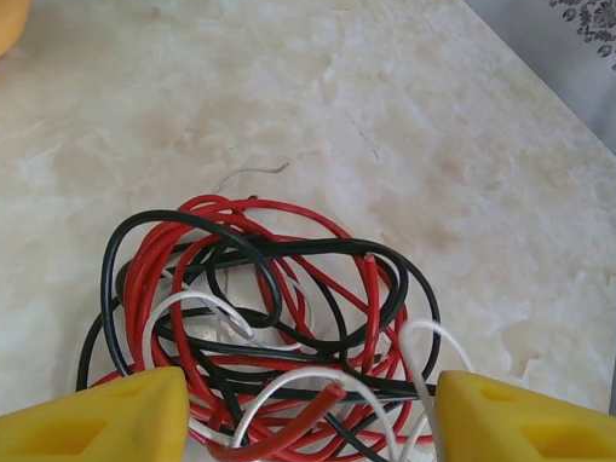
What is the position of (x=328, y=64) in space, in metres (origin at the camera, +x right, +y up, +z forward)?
(0.014, 0.115, 0.326)

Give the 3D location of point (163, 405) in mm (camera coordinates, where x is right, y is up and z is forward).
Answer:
(-24, -29, 81)

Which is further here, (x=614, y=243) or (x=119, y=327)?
(x=614, y=243)

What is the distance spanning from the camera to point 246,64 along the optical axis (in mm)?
282

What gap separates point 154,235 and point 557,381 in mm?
253

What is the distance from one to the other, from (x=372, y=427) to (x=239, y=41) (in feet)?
0.749

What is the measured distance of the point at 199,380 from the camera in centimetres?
14.3

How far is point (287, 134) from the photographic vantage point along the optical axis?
0.271 meters

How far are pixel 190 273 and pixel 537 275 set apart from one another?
25.0 cm

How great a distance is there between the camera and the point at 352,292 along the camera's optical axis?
23.9cm

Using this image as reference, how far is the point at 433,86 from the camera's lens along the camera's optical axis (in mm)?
387

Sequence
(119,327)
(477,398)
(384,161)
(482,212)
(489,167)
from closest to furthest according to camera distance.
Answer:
(477,398) → (119,327) → (384,161) → (482,212) → (489,167)

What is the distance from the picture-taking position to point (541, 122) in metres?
0.461

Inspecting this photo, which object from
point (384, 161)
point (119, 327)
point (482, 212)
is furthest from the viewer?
point (482, 212)

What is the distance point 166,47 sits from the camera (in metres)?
0.256

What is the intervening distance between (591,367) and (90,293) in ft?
0.990

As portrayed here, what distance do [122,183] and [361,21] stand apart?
0.261 m

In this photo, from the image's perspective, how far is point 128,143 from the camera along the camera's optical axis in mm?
215

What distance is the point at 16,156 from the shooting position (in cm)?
18.6

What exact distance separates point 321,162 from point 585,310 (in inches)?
8.70

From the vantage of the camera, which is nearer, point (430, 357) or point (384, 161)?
point (430, 357)

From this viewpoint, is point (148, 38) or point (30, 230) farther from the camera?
point (148, 38)

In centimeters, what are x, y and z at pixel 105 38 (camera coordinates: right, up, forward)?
(-10.3, 9.8, 23.8)
